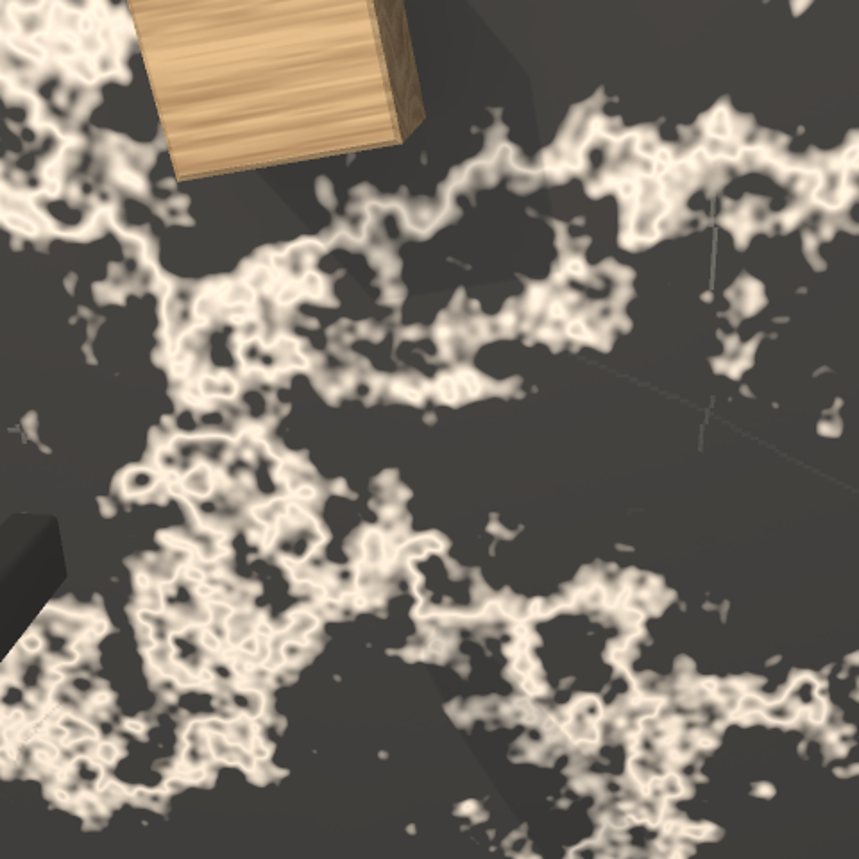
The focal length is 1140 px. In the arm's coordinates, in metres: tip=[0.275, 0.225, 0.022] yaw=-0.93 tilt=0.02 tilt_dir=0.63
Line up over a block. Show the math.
Block: at (276, 79)
Going straight down, the gripper lands at: (489, 382)
Gap right in the picture ≈ -0.024 m
Gap up in the picture ≈ 0.050 m
Picture right, in the arm's axes = (cos(yaw), sin(yaw)) = (cos(-0.93), sin(-0.93)) = (0.598, -0.802)
Picture up, in the arm's axes = (-sin(yaw), cos(yaw)) = (0.802, 0.598)
Move = gap right × picture right + gap up × picture up = -0.024 × (0.598, -0.802) + 0.050 × (0.802, 0.598) = (0.026, 0.049) m
Goal = tip + move = (0.275, 0.225) + (0.026, 0.049) = (0.301, 0.274) m
Length of the move = √(0.026² + 0.049²) = 0.055 m
Lined up before the move (within 0.02 m)? 0.055 ≥ 0.02, so no
